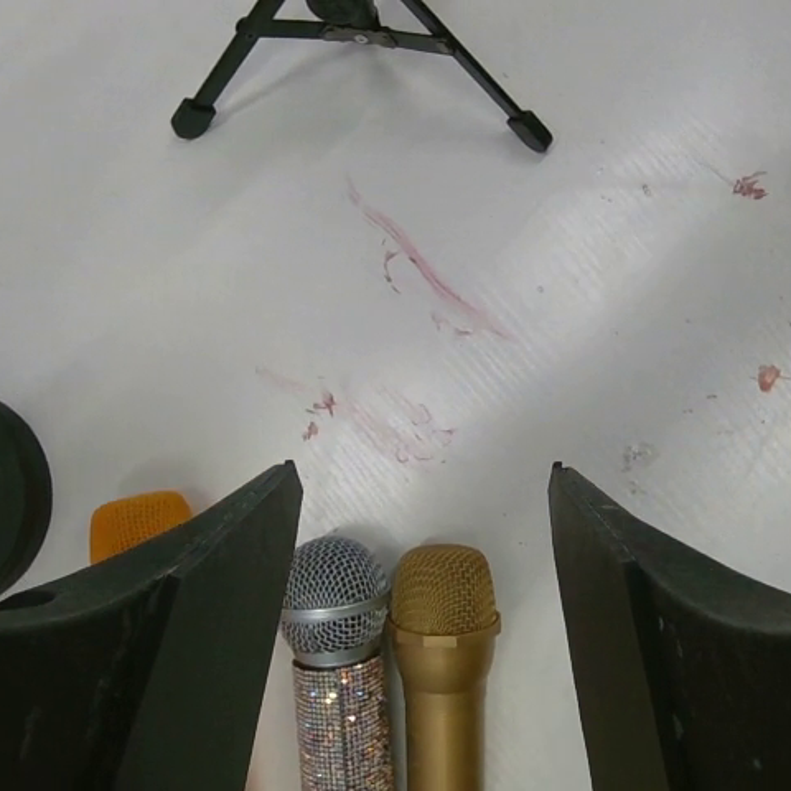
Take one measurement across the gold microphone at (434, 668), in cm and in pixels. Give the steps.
Physical size ≈ 3.8 cm
Opposite edges: (399, 668), (490, 668)
Size in the image = 490 - 399 = 91 px
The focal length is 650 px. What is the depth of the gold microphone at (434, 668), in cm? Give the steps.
Depth = focal length · physical size / size in the image = 650 · 3.8 / 91 = 27.1 cm
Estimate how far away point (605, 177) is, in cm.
31.3
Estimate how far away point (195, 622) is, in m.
0.09
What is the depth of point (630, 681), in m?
0.08
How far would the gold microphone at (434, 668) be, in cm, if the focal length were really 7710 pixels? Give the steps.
Depth = focal length · physical size / size in the image = 7710 · 3.8 / 91 = 322.0 cm
